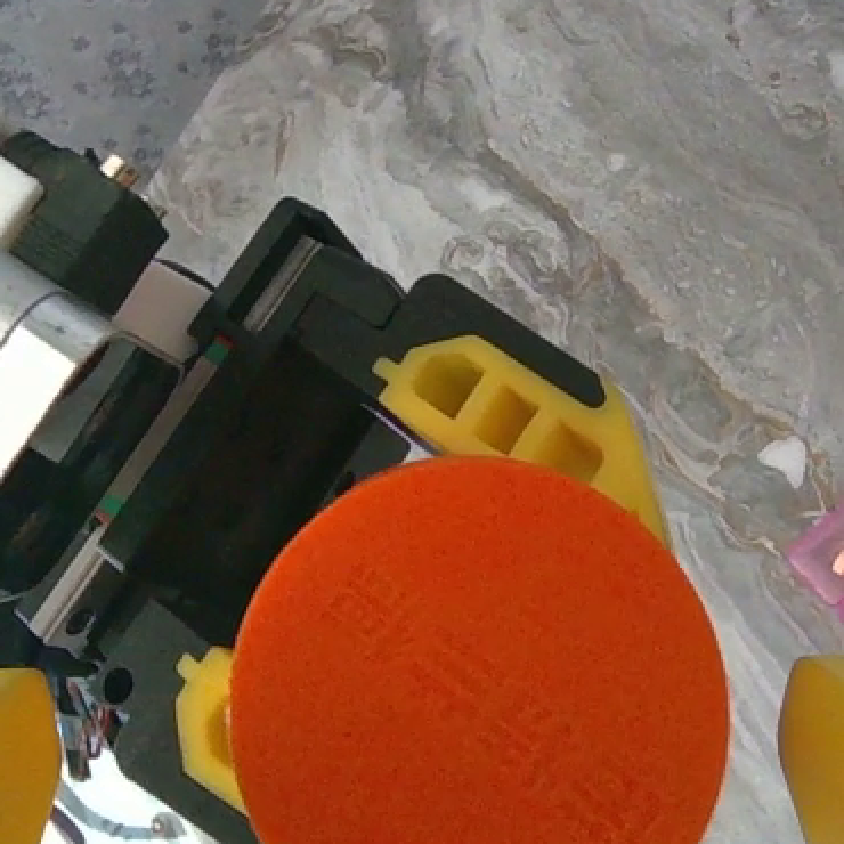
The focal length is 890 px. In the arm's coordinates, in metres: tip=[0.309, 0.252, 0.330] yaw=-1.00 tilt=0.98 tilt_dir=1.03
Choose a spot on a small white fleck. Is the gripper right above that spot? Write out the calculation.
Small white fleck: pixel (781, 461)
Going straight down, the gripper lands at: (419, 705)
Offset right in the image ~ -0.018 m (as if seen from straight overhead; perspective puts the point's pixel right of the landing spot)
Offset up in the image ~ 0.103 m
Image right, in the arm's axes = (cos(yaw), sin(yaw)) = (cos(-1.00), sin(-1.00)) = (0.540, -0.841)
Image up, in the arm's axes = (-sin(yaw), cos(yaw)) = (0.841, 0.540)
Move = offset right * image right + offset up * image up = -0.018 * (0.540, -0.841) + 0.103 * (0.841, 0.540) = (0.077, 0.071) m
Target = tip + move = (0.309, 0.252) + (0.077, 0.071) = (0.386, 0.323) m
Distance to move = sqrt(0.077**2 + 0.071**2) = 0.105 m
Lined up (within 0.02 m)? 0.105 >= 0.02, so no
